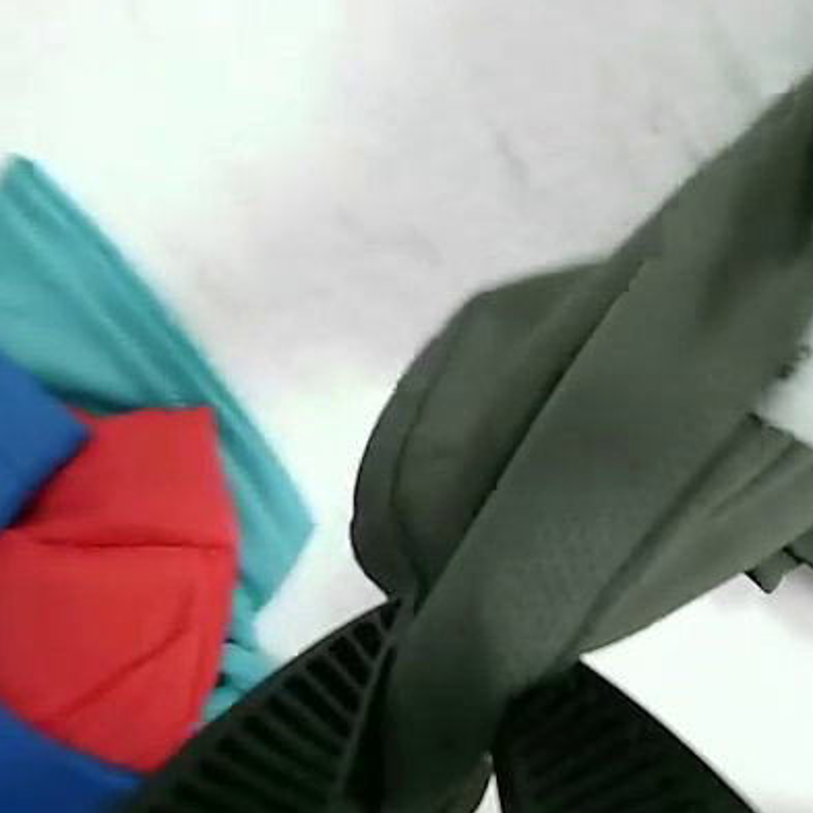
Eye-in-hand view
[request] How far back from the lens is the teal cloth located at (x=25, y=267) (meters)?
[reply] 0.238 meters.
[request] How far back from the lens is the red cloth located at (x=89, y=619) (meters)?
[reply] 0.220 meters.
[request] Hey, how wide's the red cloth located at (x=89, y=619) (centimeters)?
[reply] 5.4 centimeters.
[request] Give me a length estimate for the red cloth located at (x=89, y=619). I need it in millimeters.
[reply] 81 millimeters.
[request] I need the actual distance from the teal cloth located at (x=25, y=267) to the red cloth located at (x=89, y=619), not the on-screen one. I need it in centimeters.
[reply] 9.2 centimeters.
